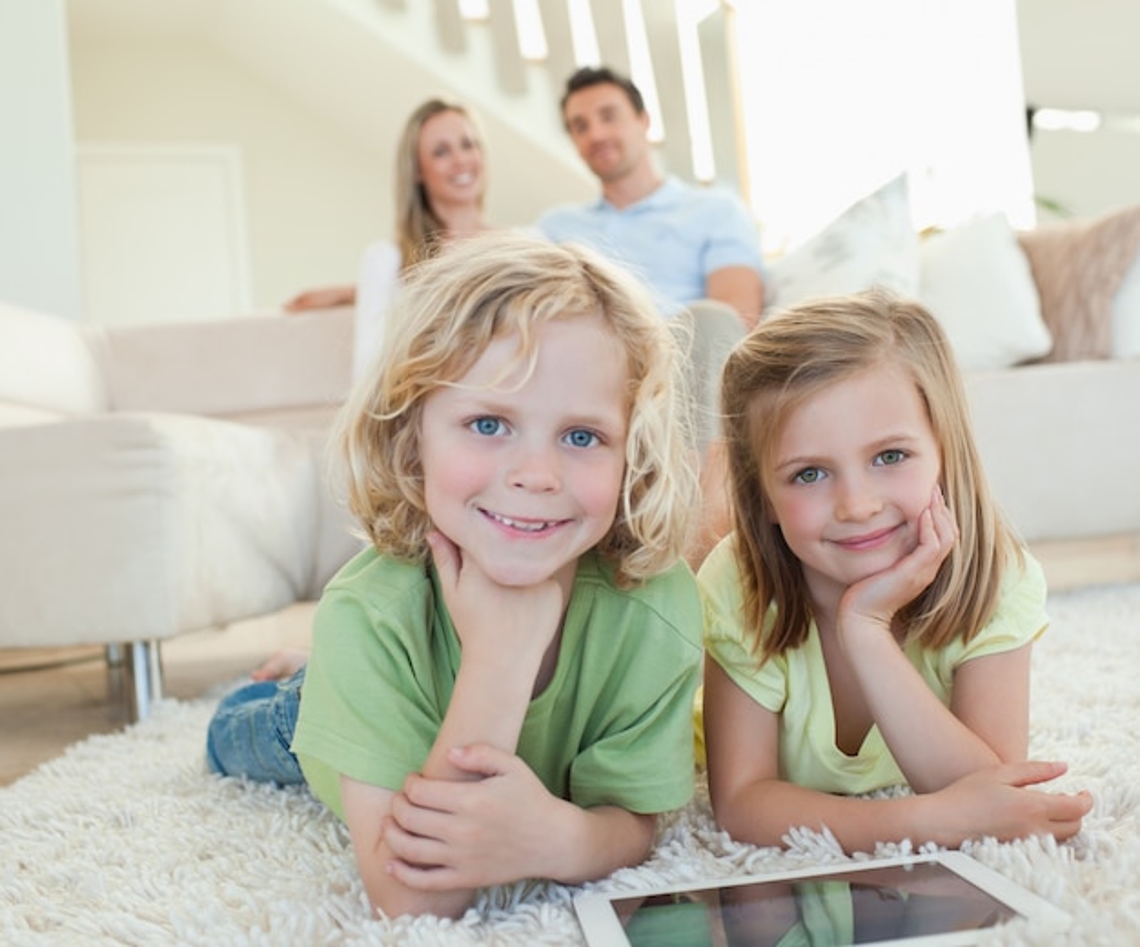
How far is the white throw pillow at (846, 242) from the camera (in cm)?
245.7
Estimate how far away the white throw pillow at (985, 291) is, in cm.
244.1
